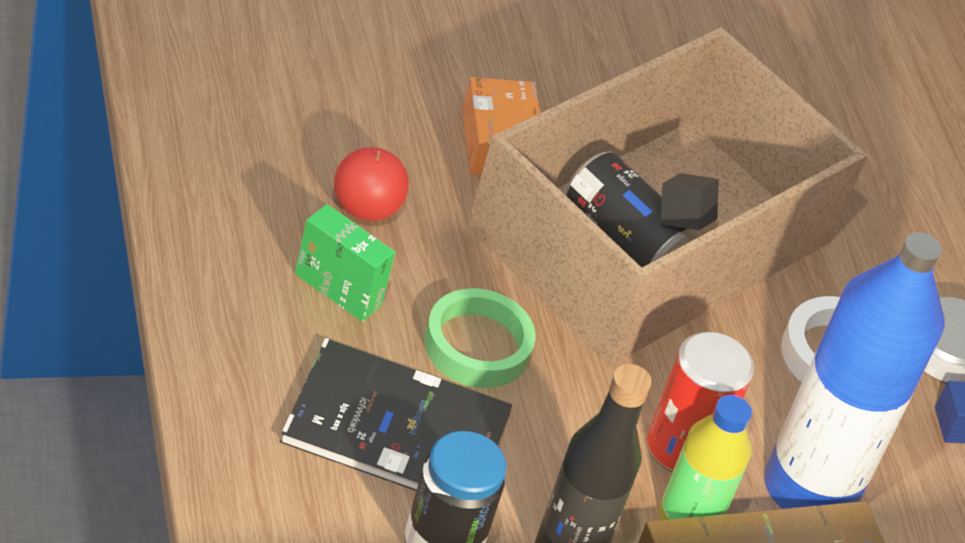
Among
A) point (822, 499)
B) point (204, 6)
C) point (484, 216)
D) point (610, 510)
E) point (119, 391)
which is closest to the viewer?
point (610, 510)

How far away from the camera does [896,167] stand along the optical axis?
2613mm

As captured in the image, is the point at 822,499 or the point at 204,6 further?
the point at 204,6

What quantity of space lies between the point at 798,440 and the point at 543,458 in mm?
221

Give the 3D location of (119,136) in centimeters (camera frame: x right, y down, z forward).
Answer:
(-33.8, -12.6, 242.7)

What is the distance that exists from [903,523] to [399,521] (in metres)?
0.45

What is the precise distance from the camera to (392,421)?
7.358ft

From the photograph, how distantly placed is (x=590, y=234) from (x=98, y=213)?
1.07 m

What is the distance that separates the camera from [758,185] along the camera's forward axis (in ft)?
8.37

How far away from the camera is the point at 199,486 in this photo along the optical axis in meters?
2.17

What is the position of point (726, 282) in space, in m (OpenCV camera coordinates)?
(0.225, 0.010, 2.407)

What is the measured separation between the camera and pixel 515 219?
7.789 ft

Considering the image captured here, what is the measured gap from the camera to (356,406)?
2246 millimetres

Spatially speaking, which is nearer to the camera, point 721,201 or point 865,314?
point 865,314

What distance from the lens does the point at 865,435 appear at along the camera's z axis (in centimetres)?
218.7

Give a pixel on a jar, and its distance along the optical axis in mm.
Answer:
(457, 491), 2083 mm

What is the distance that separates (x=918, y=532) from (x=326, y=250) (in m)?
0.58

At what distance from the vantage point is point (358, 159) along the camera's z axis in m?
2.38

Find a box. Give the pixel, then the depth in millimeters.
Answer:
(344, 262), 2300 millimeters
